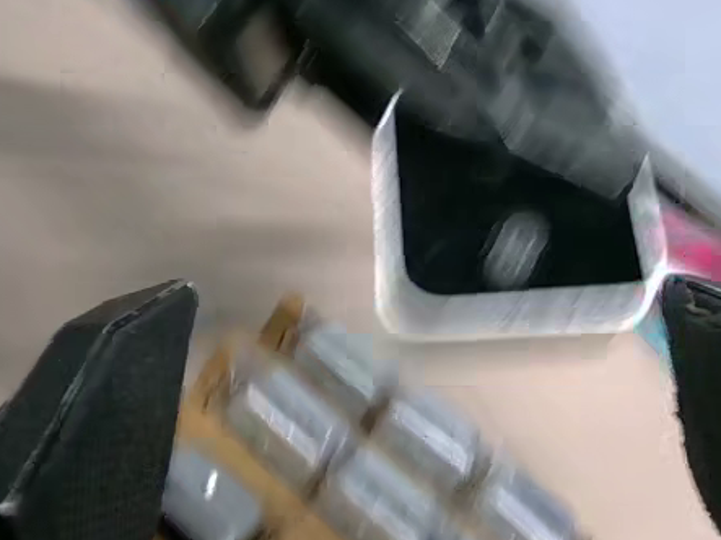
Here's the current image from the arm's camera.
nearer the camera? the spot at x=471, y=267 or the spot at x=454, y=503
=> The spot at x=471, y=267.
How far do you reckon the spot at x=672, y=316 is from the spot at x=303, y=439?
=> Approx. 0.152m.
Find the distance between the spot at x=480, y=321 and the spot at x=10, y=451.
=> Approx. 0.072m.
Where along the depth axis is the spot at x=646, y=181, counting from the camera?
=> Approx. 0.110m.
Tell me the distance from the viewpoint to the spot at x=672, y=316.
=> Approx. 0.099m.
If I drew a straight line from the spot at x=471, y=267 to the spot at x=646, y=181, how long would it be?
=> Approx. 0.034m.
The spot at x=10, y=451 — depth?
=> Approx. 0.061m.
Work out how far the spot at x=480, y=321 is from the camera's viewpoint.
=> Approx. 0.109m.
